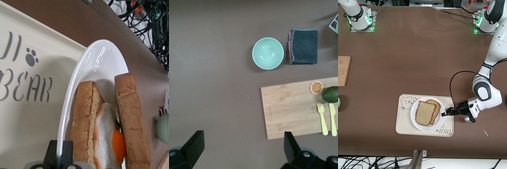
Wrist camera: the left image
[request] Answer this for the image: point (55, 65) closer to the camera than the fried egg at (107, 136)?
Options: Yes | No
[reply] No
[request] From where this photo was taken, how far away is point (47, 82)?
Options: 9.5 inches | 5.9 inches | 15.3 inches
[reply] 9.5 inches
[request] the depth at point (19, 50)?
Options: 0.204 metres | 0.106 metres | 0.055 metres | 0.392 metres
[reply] 0.204 metres
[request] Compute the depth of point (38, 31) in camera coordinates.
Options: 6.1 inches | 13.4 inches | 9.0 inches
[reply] 9.0 inches
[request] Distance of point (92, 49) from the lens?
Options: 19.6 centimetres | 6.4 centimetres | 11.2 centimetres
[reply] 19.6 centimetres
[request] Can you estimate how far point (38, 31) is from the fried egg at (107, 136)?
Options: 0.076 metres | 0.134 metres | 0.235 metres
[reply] 0.134 metres
